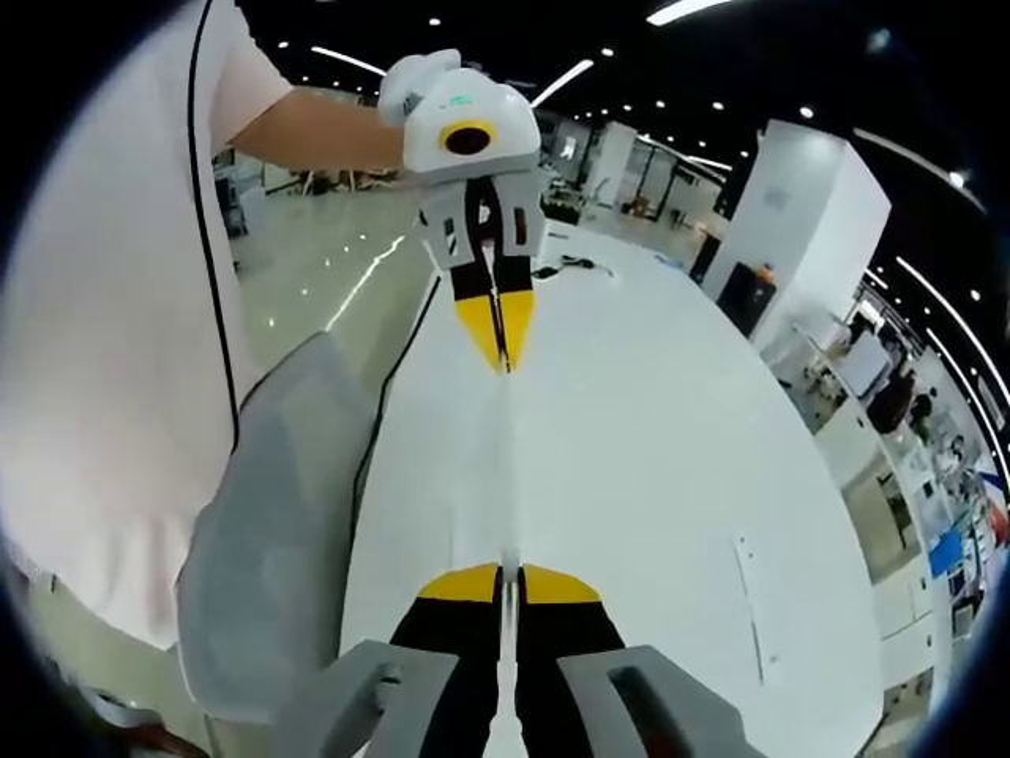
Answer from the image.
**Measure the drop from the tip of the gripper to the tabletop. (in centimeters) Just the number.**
26.0

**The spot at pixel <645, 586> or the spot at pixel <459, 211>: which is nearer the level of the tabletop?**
spot at pixel <645, 586>

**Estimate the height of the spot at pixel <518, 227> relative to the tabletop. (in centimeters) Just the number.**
33.3

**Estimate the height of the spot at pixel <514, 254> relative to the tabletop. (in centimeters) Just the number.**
31.6

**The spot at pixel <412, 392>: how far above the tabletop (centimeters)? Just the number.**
0.0

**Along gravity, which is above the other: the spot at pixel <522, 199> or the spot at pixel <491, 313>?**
spot at pixel <522, 199>

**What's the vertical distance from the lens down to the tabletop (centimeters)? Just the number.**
38.6

